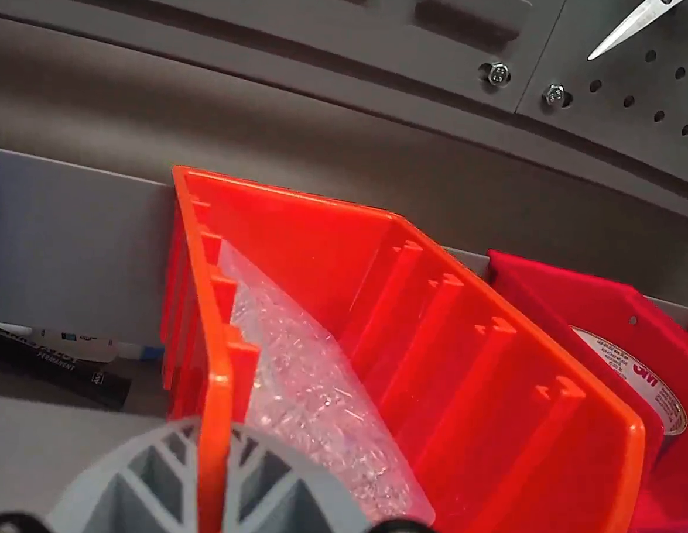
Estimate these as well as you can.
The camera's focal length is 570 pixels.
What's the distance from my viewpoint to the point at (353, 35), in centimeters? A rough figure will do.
Looks like 25 cm.
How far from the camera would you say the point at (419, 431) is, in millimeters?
Roughly 196 mm from the viewpoint.
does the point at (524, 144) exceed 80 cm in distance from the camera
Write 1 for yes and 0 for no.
0
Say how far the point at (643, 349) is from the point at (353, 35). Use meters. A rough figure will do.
About 0.22 m, straight-line.
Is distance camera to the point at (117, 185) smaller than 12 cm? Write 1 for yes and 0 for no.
0
